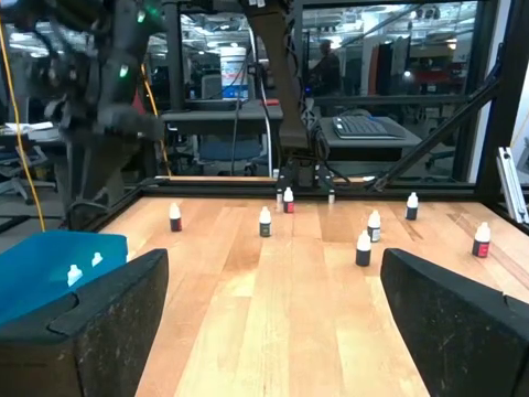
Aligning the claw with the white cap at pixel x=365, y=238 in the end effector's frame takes 15 cm to the right and 16 cm down.
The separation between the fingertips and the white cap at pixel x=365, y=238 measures 42 cm.
